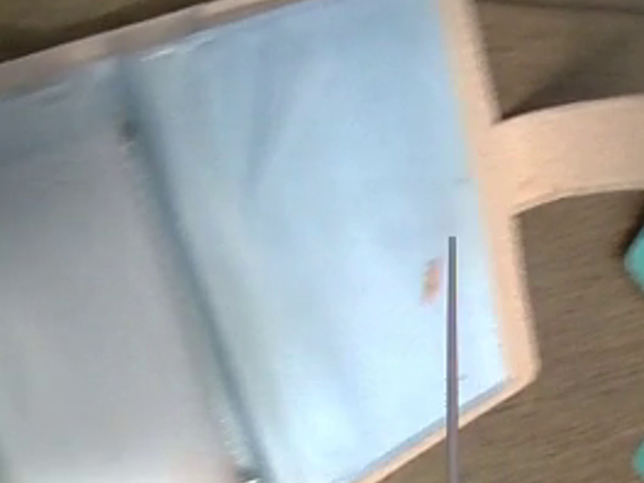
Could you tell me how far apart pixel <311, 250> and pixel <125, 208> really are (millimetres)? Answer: About 38mm.
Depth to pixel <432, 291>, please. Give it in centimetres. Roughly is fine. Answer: About 20cm.
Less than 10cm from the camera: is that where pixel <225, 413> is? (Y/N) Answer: N.
